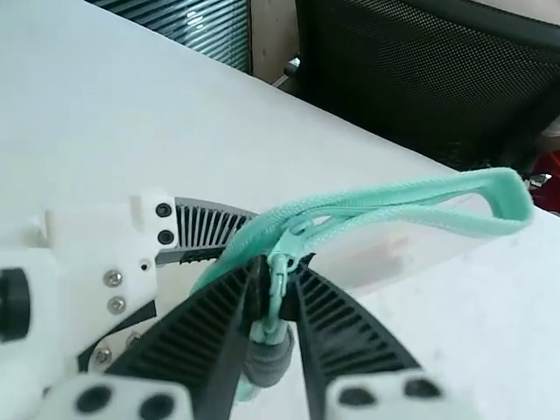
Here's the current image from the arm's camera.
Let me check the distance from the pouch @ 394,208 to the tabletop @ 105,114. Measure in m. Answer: around 0.404 m
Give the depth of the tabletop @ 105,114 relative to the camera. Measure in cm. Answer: around 44.9 cm
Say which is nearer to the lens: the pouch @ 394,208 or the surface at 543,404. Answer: the pouch @ 394,208
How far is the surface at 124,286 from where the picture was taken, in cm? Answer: around 12.9 cm
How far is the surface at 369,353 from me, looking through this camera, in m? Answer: around 0.087 m
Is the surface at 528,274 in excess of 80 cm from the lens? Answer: no
